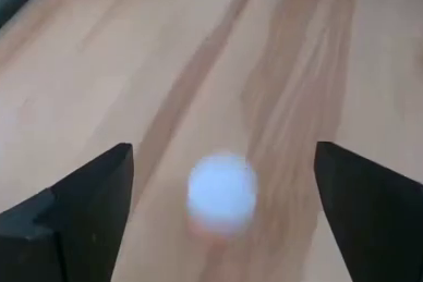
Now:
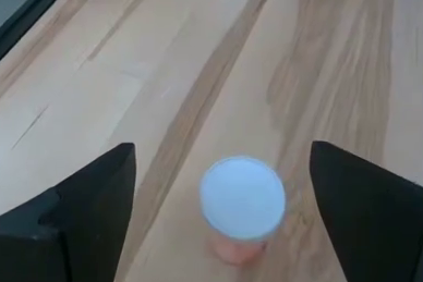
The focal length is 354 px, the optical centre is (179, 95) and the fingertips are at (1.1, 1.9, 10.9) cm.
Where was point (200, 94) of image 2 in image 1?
[179, 94]
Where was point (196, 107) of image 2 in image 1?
[176, 106]
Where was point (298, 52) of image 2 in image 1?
[269, 60]
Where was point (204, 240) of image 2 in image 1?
[183, 229]
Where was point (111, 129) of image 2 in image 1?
[96, 123]
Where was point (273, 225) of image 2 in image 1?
[248, 220]
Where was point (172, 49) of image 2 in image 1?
[155, 49]
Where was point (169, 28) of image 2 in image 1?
[152, 29]
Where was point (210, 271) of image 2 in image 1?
[190, 261]
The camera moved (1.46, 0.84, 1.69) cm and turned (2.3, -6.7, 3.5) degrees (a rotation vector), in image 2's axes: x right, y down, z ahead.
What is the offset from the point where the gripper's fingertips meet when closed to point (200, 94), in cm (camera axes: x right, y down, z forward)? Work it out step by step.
Same point in image 1: (179, 94)
Lens distortion: small
Without the rotation = (179, 94) rotated by (-2.3, 6.7, -3.5) degrees = (221, 107)
Disparity in x = 221 − 200 = 21 px
Pixels from centre = 221 − 179 = 42 px
Depth = (focal length × move right − pixels from centre × move ahead) ÷ disparity = (354 × 1.46 − 42 × 1.69) ÷ 21 = (516.84 − 70.98) ÷ 21 = 445.86 ÷ 21 = 21.2 cm
Right of the camera = (x − centre x) × depth ÷ focal length = (200 − 179) × 21.2 ÷ 354 = 1.3 cm
Down from the camera = (y − centre y) × depth ÷ focal length = (94 − 95) × 21.2 ÷ 354 = -0.1 cm
Offset = (right, down, depth) − fingertips = (1.3, -0.1, 21.2) − (1.1, 1.9, 10.9) = (0.2, -2.0, 10.3) cm
Between the fingers? no
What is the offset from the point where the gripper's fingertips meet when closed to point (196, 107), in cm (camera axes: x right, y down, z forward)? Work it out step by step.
Same point in image 1: (176, 106)
Lens distortion: small
Without the rotation = (176, 106) rotated by (-2.3, 6.7, -3.5) degrees = (219, 119)
Disparity in x = 219 − 196 = 23 px
Pixels from centre = 219 − 179 = 40 px
Depth = (focal length × move right − pixels from centre × move ahead) ÷ disparity = (354 × 1.46 − 40 × 1.69) ÷ 23 = (516.84 − 67.6) ÷ 23 = 449.24 ÷ 23 = 19.5 cm
Right of the camera = (x − centre x) × depth ÷ focal length = (196 − 179) × 19.5 ÷ 354 = 0.9 cm
Down from the camera = (y − centre y) × depth ÷ focal length = (107 − 95) × 19.5 ÷ 354 = 0.7 cm
Offset = (right, down, depth) − fingertips = (0.9, 0.7, 19.5) − (1.1, 1.9, 10.9) = (-0.2, -1.2, 8.6) cm
Between the fingers? no
